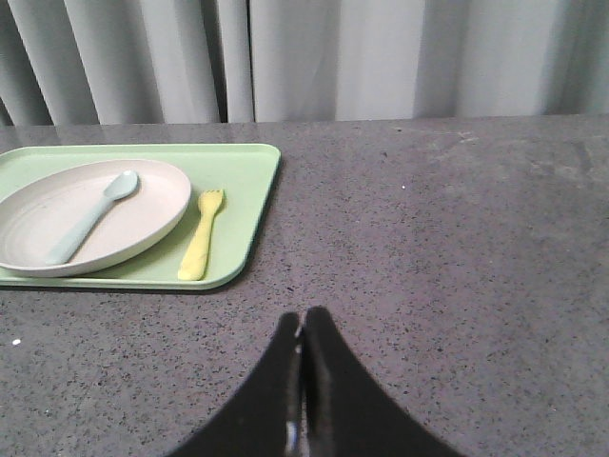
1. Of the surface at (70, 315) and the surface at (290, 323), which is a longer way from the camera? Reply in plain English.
Looks like the surface at (70, 315).
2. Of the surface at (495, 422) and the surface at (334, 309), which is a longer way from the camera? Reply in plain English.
Looks like the surface at (334, 309).
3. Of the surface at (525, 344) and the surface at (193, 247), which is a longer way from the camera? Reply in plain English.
Looks like the surface at (193, 247).
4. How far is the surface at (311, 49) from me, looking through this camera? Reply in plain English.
It's 64.4 cm away.
